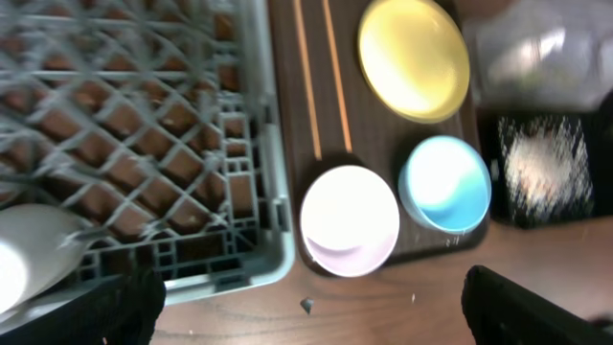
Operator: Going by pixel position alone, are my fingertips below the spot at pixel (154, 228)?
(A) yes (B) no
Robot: (A) yes
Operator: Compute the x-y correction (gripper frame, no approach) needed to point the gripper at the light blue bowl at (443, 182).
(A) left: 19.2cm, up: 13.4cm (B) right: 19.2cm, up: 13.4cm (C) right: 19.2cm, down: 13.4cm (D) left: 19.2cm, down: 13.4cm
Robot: (C) right: 19.2cm, down: 13.4cm
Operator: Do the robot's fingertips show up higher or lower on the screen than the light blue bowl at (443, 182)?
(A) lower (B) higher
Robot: (A) lower
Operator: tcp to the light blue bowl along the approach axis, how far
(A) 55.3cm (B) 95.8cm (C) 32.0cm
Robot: (C) 32.0cm
